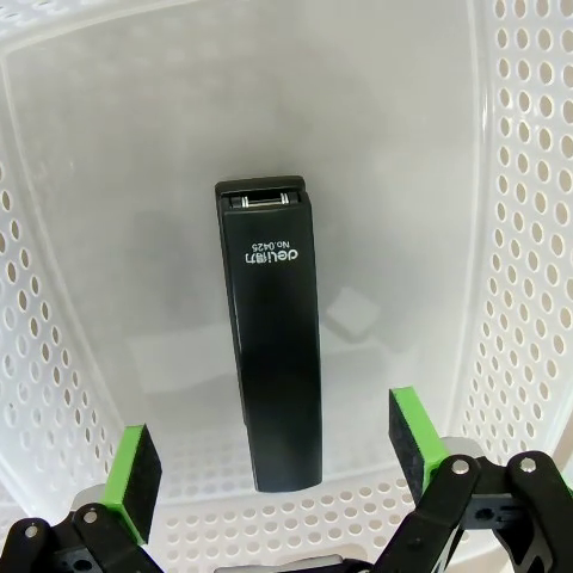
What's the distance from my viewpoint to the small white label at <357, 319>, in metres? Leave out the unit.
0.191
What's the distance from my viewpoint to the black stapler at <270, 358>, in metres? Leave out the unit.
0.139
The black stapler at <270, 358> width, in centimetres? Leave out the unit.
2.7
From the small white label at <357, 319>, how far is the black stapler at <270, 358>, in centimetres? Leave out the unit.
6.7
